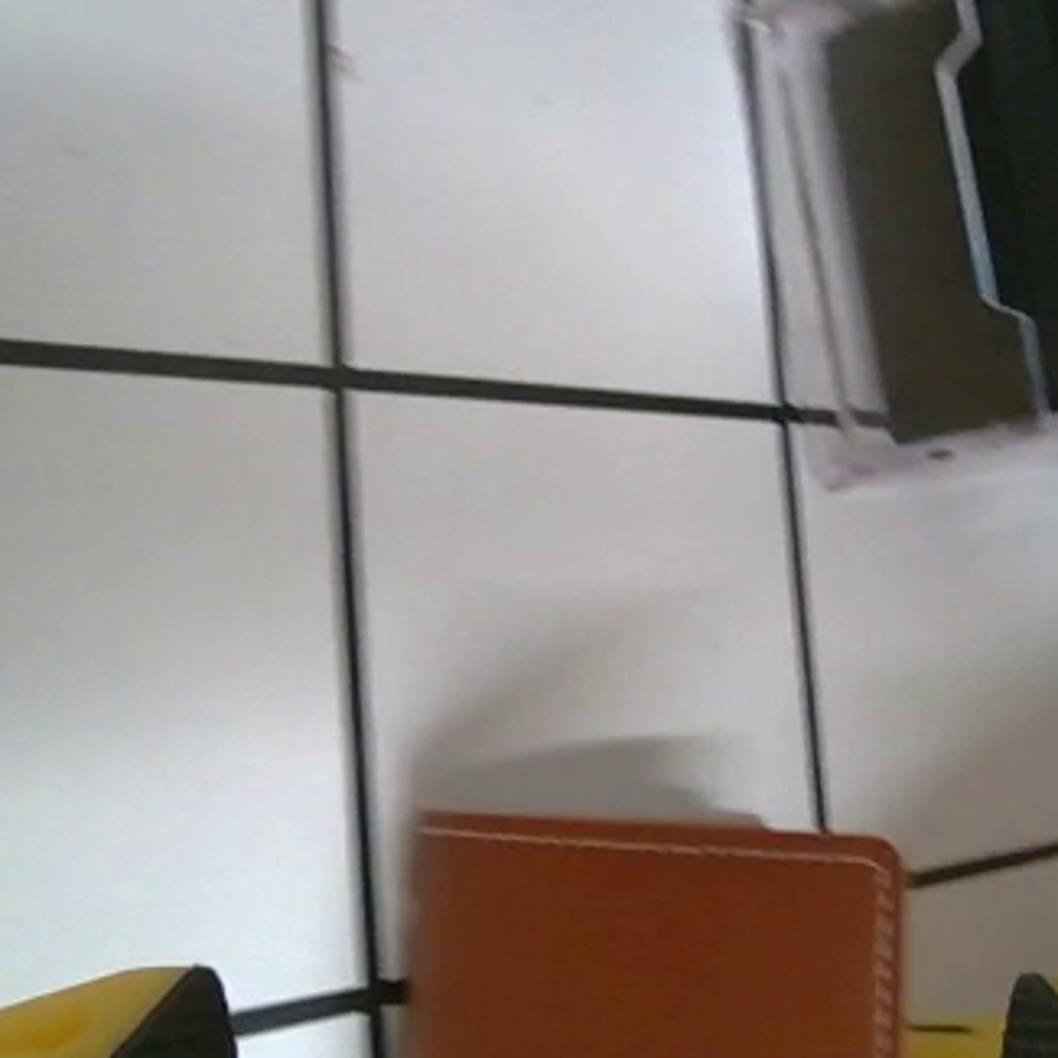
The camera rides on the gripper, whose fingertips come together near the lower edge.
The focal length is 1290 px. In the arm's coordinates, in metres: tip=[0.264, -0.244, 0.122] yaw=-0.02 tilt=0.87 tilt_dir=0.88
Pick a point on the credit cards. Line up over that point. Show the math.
Credit cards: pixel (1046, 180)
Where the gripper would land: (143, 912)
Error right in the image ~ 0.149 m
Error up in the image ~ 0.137 m
Image right, in the arm's axes = (cos(yaw), sin(yaw)) = (cos(-0.02), sin(-0.02)) = (1.000, -0.020)
Image up, in the arm's axes = (-sin(yaw), cos(yaw)) = (0.020, 1.000)
Move = error right * image right + error up * image up = 0.149 * (1.000, -0.020) + 0.137 * (0.020, 1.000) = (0.152, 0.134) m
New position = tip + move = (0.264, -0.244) + (0.152, 0.134) = (0.416, -0.110) m
Distance to move = sqrt(0.152**2 + 0.134**2) = 0.203 m
Lined up to begin with (within 0.02 m)? 0.203 >= 0.02, so no
